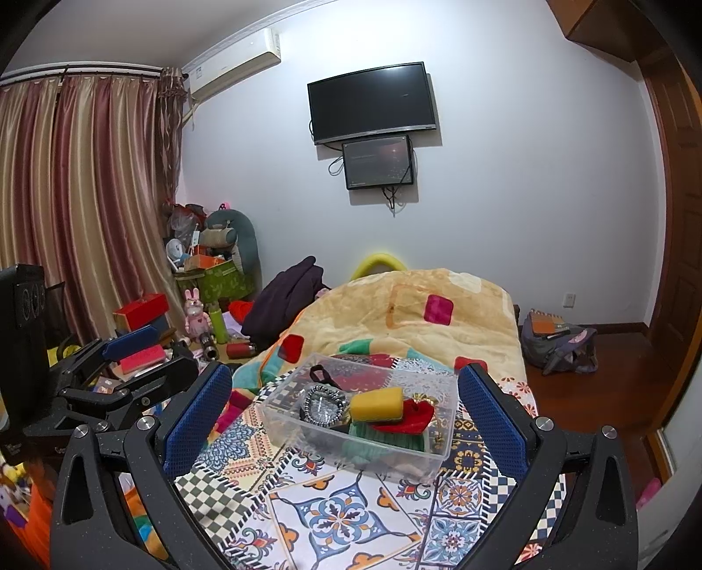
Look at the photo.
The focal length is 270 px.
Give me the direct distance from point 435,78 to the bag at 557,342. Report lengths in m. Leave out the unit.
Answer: 1.604
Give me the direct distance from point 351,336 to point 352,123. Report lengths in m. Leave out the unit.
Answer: 1.222
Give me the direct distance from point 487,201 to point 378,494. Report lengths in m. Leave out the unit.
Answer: 1.512
